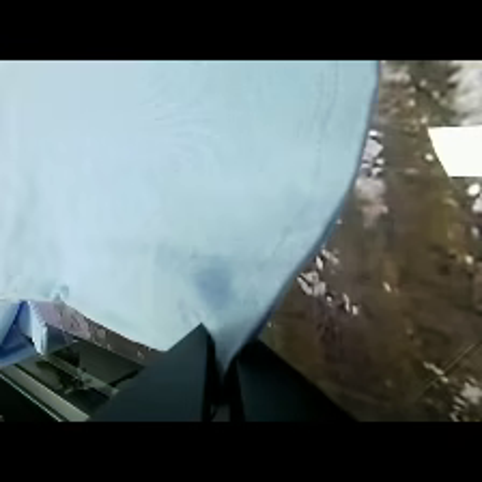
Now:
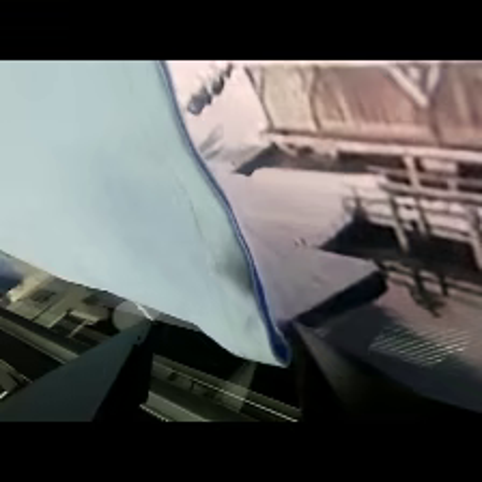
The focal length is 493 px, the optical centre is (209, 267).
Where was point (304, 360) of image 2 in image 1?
on the gripper
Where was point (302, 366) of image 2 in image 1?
on the gripper
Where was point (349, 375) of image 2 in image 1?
on the gripper
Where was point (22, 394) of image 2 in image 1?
on the gripper
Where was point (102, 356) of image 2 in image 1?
on the gripper
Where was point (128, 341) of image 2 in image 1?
on the gripper
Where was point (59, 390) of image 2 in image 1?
on the gripper
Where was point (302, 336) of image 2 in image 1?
on the gripper
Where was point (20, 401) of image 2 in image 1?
on the gripper
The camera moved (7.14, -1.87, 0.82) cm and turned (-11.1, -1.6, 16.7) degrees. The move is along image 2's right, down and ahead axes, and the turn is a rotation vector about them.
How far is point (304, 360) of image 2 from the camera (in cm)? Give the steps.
Same point in image 1: it moves with the camera, so can't triangulate
Estimated depth: about 14.5 cm
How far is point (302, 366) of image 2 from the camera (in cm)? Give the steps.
Same point in image 1: it moves with the camera, so can't triangulate
Estimated depth: about 14.7 cm
